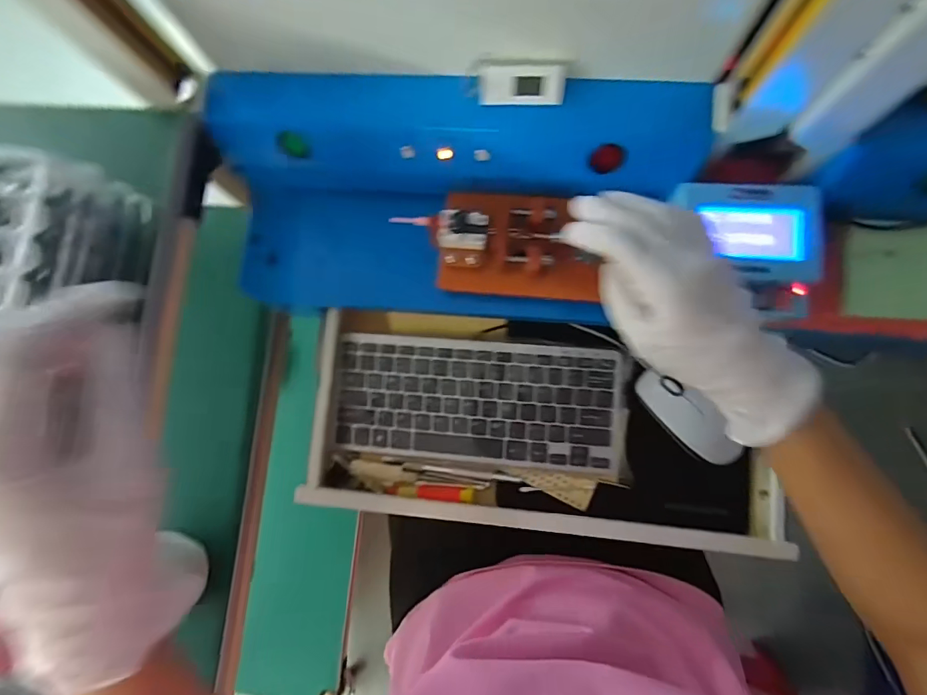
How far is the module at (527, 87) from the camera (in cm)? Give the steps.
Edges: (478, 84), (565, 84)
Actual size ≈ 6.4 cm
Apparent size = 565 - 478 = 87 px
Focal length ≈ 450 px
Depth = focal length × actual size / apparent size = 450 × 6.4 / 87 = 33.1 cm
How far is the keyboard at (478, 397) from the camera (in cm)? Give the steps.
Edges: (334, 387), (623, 415)
Actual size ≈ 28.8 cm
Apparent size = √((623 - 334)² + (415 - 387)²) = 290 px
Depth = focal length × actual size / apparent size = 450 × 28.8 / 290 = 44.7 cm
